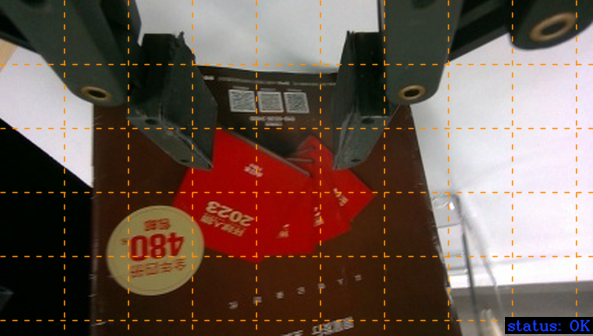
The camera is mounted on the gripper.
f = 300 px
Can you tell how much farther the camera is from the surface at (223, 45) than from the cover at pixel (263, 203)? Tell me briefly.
5.2 cm, approximately.
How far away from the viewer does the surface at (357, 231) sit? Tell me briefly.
About 20.4 cm.
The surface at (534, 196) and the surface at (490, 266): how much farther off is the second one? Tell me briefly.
Estimated 8.2 cm.
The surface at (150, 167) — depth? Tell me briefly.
17.5 cm from the camera.
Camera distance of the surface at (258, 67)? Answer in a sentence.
I'd estimate 25.1 cm.
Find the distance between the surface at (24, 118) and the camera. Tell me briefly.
Maybe 38.2 cm.
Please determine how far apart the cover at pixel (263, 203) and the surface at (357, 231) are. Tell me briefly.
Looks like 6.6 cm.
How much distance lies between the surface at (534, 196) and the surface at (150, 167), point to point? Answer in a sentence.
They're about 32.1 cm apart.
